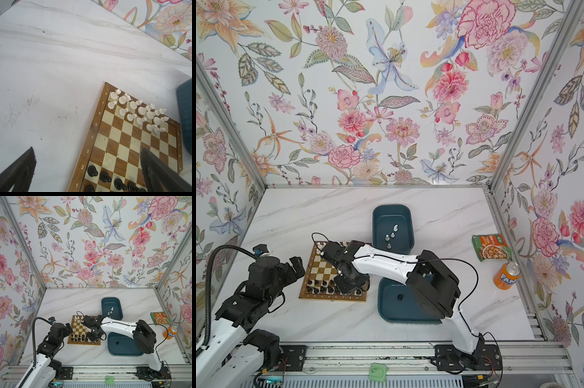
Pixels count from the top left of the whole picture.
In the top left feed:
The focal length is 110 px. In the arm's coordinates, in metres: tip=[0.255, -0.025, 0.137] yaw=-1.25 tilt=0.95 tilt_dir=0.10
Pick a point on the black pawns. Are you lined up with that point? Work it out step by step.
Black pawns: at (103, 176)
Spot straight below the gripper: (67, 151)
Gap right in the image: about 0.062 m
Gap up in the image: about -0.034 m
Image right, in the arm's axes = (cos(yaw), sin(yaw)) = (cos(-1.25), sin(-1.25)) = (0.315, -0.949)
Image up, in the arm's axes = (-sin(yaw), cos(yaw)) = (0.949, 0.315)
Move = gap right * image right + gap up * image up = 0.062 * (0.315, -0.949) + (-0.034) * (0.949, 0.315) = (-0.013, -0.070) m
Goal = tip + move = (0.255, -0.025) + (-0.013, -0.070) = (0.242, -0.095) m
Length of the move = sqrt((-0.013)^2 + (-0.070)^2) = 0.071 m
Lined up (within 0.02 m)? 0.071 >= 0.02, so no
